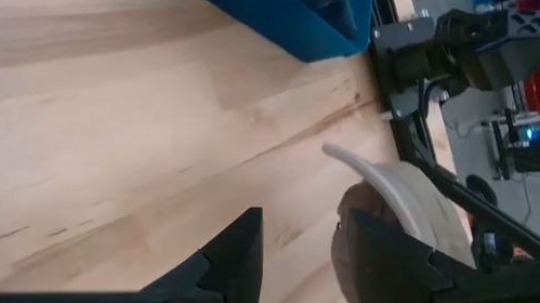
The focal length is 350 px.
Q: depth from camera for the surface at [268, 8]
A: 30.5 cm.
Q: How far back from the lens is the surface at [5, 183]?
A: 20.0 cm.
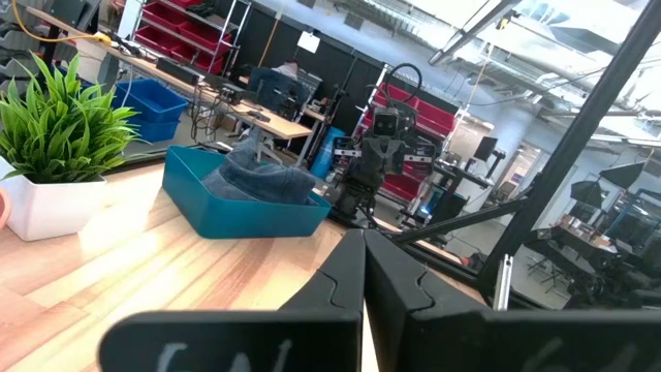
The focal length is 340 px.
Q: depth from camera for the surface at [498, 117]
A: 434.2 cm.
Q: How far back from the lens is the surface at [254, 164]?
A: 58.1 cm.
